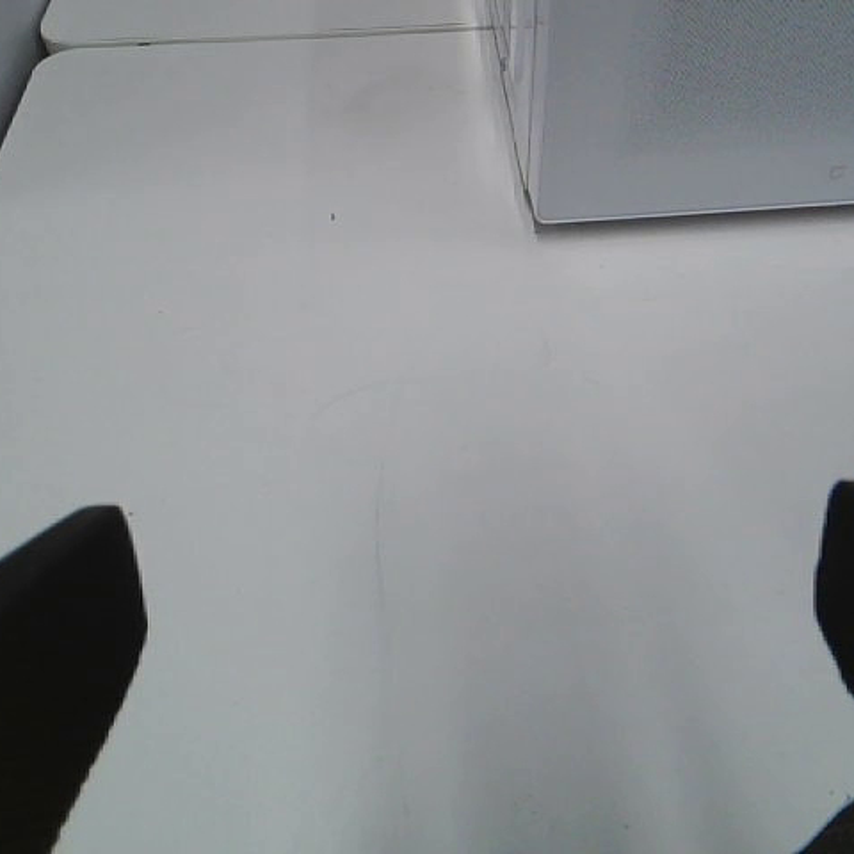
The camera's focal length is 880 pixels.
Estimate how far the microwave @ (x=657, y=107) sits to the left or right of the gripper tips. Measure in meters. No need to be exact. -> Right 0.10 meters
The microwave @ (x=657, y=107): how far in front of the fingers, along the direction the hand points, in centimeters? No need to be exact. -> ~39 centimeters
